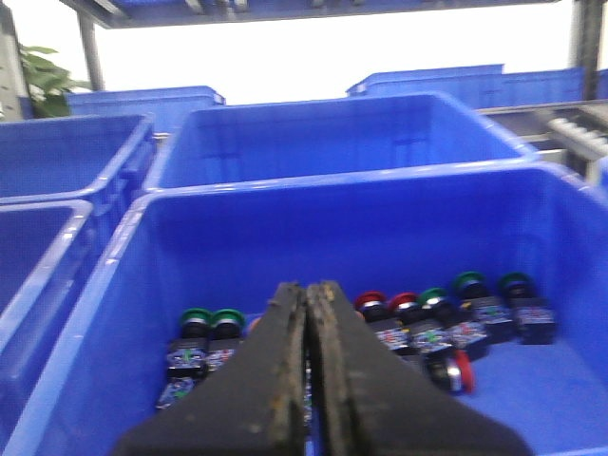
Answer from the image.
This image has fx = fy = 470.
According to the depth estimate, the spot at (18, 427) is 23 centimetres from the camera.
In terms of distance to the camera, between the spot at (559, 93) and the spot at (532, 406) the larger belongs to the spot at (559, 93).
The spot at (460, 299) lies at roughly 51 centimetres from the camera.
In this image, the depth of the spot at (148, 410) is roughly 38 centimetres.
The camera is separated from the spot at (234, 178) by 77 centimetres.
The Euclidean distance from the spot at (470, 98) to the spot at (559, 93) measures 33 centimetres.
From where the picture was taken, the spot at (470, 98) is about 152 centimetres away.
